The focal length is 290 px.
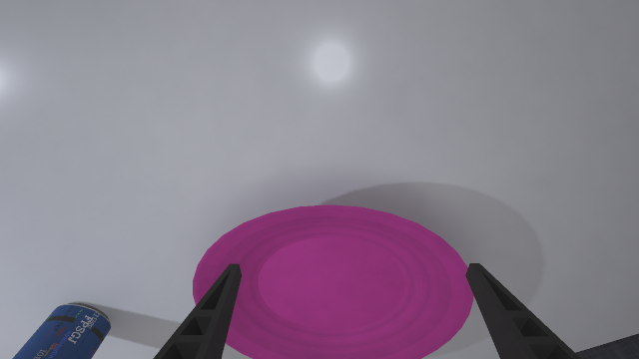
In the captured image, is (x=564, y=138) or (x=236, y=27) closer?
(x=236, y=27)

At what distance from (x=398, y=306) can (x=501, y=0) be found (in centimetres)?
23.3

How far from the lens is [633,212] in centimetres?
20.2

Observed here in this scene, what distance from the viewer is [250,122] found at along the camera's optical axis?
175mm

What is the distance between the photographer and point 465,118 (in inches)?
6.66

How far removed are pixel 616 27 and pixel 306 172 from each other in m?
0.174

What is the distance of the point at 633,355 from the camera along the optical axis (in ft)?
1.485

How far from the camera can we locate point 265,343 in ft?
0.923

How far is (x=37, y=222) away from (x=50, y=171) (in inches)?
2.33

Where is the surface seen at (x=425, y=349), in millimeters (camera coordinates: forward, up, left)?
(265, -153, -96)

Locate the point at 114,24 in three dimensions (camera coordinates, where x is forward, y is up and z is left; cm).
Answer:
(14.9, 7.8, 10.4)

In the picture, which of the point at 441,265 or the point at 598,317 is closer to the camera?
the point at 441,265

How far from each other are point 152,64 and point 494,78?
0.184 m

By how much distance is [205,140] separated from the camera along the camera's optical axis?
0.600 feet

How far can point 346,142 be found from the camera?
0.591ft

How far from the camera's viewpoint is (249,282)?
0.248 meters

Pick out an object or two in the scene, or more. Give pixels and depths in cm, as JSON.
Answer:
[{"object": "plate", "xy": [338, 285], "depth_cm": 25.0}]

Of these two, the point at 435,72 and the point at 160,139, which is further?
the point at 160,139
